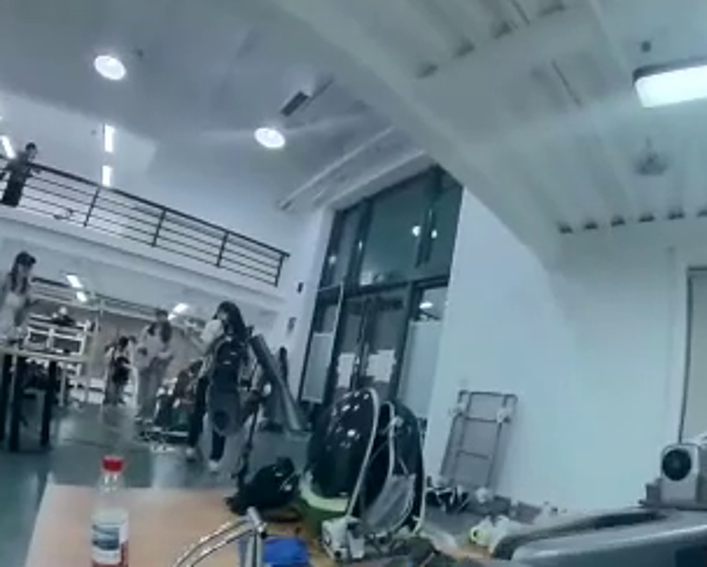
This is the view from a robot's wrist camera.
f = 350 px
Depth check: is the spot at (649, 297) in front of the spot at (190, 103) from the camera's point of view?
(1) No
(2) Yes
2
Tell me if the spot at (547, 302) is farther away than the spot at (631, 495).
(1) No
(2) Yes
2
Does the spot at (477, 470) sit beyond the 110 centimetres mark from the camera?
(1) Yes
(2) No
1
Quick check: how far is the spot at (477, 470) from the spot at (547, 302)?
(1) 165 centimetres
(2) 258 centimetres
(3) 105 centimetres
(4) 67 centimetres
1
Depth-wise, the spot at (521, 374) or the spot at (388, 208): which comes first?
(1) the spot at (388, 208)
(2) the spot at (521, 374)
2
